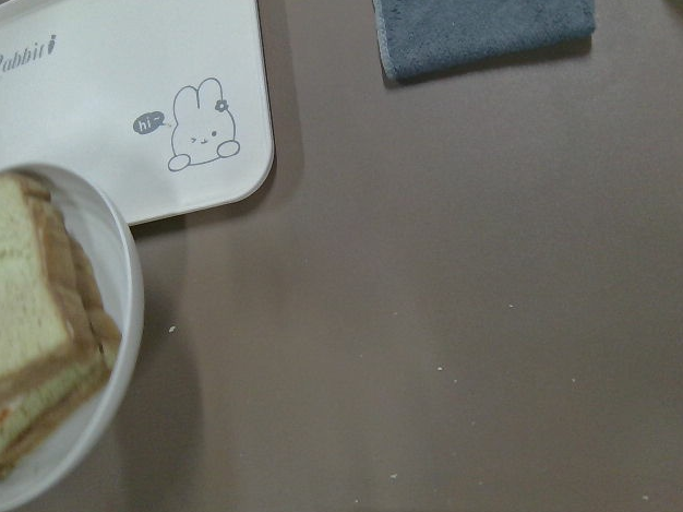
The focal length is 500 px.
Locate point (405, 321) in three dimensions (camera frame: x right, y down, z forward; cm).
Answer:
(3.9, 4.0, 30.9)

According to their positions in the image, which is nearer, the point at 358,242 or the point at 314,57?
the point at 358,242

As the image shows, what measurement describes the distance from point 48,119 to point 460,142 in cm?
34.2

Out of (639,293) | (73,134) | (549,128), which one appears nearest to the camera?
(639,293)

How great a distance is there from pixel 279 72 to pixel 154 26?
0.401 feet

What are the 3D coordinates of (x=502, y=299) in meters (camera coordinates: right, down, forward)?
(0.093, 0.025, 0.292)

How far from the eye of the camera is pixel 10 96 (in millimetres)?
443

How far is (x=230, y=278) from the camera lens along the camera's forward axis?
352mm

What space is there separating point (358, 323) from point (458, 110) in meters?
0.147

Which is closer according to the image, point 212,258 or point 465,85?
point 465,85

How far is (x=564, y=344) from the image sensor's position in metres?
0.279

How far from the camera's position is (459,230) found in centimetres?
30.4

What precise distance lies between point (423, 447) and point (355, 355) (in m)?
0.067

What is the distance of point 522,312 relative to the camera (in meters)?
0.287

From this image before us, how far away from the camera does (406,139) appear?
1.053 feet

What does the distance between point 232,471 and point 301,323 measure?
109 millimetres

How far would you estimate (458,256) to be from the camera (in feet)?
0.993

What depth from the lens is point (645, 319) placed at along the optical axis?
26.7 cm

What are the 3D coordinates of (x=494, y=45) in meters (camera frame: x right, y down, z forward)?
(0.090, -0.124, 0.297)

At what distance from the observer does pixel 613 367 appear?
0.270 meters

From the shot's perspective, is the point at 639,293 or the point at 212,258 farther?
the point at 212,258

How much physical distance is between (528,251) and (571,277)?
0.027m

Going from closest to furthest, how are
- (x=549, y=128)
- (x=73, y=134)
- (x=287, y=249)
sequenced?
(x=549, y=128), (x=287, y=249), (x=73, y=134)
